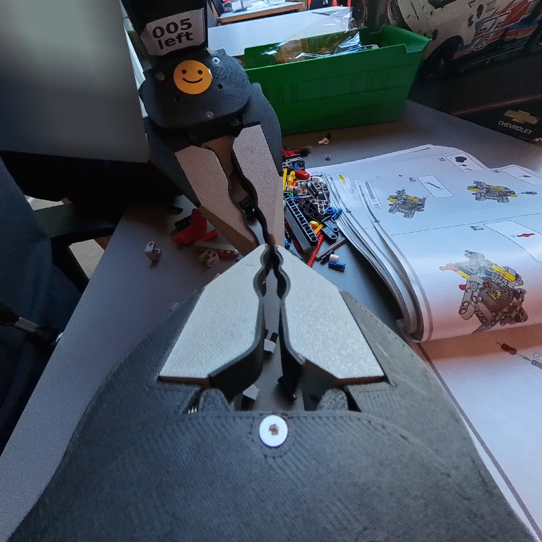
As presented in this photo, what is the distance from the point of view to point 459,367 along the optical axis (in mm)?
152

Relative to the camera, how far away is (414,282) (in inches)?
6.24

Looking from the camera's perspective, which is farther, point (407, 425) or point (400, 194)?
point (400, 194)

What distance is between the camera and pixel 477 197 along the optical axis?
0.242m

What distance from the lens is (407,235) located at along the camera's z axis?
201 mm

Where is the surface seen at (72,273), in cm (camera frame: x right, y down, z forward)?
(-36.0, 0.4, 42.7)

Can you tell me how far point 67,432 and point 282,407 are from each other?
0.484ft

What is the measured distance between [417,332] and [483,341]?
0.044 m

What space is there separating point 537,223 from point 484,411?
0.144m

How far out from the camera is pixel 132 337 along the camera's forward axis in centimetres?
20.2

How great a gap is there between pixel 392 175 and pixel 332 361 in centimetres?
31.2

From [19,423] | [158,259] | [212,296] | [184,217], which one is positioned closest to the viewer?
[212,296]

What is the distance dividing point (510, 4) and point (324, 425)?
522 mm

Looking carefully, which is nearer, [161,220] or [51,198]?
[161,220]

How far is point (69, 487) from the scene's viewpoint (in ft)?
0.149

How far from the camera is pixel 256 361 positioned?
0.247 feet

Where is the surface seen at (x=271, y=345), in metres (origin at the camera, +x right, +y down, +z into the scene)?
(0.000, 0.055, 0.175)

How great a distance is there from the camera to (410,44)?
0.363m

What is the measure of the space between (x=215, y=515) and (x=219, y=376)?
0.028m

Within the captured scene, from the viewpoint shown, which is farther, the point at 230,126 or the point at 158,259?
the point at 158,259

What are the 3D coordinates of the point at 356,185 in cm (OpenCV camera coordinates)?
(10.8, -10.9, 29.7)

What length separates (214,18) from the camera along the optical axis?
2.568m

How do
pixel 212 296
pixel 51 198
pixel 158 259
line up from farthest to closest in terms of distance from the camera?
pixel 51 198 > pixel 158 259 > pixel 212 296
